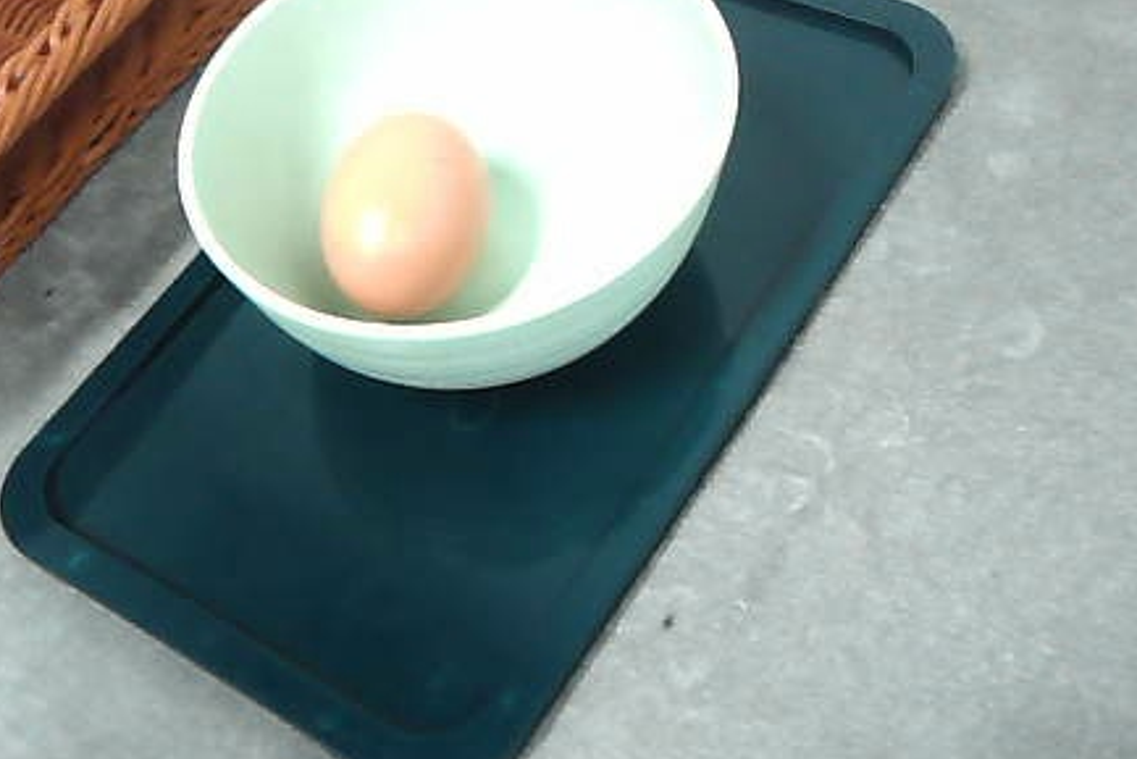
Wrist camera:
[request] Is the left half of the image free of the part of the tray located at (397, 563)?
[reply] No.
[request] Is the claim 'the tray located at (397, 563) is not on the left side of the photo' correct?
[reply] No.
